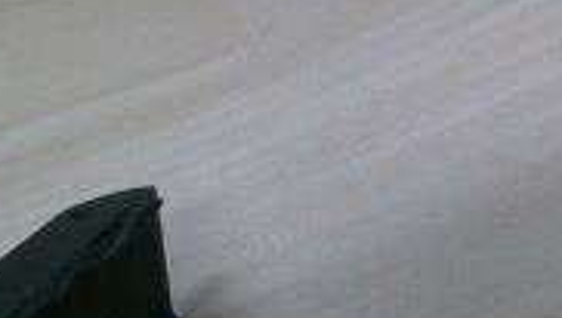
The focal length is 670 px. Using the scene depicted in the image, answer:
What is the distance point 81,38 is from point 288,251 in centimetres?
6.1

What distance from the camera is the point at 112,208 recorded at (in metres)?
0.088

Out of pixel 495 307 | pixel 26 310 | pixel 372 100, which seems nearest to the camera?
pixel 26 310

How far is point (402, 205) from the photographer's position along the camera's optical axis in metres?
0.112

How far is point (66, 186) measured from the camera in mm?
125

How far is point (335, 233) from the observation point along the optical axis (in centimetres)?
11.2

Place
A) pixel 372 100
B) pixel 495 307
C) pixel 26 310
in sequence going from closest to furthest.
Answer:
pixel 26 310
pixel 495 307
pixel 372 100

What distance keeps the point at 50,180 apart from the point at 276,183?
0.039 meters

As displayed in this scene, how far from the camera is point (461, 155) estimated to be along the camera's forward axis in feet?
0.374

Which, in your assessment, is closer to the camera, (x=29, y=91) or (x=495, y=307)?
(x=495, y=307)

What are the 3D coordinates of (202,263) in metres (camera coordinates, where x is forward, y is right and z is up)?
(0.114, -0.012, -0.017)

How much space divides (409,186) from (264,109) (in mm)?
31

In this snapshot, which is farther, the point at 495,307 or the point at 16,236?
the point at 16,236

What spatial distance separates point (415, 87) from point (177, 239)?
5.0 centimetres

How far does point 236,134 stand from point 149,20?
32mm

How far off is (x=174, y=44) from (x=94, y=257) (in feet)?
0.211

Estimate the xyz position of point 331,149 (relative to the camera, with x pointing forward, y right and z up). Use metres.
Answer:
(0.119, 0.009, 0.002)

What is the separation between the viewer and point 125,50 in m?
0.136

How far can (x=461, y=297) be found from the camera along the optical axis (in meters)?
0.103

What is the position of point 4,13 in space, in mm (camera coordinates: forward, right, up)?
(145, -53, 28)

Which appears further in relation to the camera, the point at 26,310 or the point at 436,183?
the point at 436,183

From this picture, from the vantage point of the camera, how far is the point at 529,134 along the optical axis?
11.4 centimetres

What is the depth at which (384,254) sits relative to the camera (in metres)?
0.109
